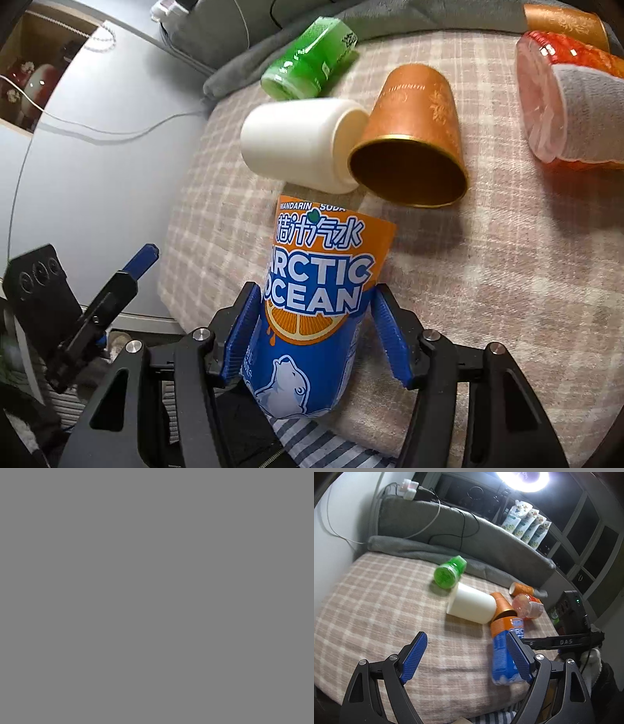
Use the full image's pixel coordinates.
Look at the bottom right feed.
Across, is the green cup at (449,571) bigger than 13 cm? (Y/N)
N
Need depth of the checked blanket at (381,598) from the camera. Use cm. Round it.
That's 22 cm.
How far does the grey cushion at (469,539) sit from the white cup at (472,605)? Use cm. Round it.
Best guess: 27 cm.
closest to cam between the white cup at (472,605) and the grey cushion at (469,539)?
The white cup is in front.
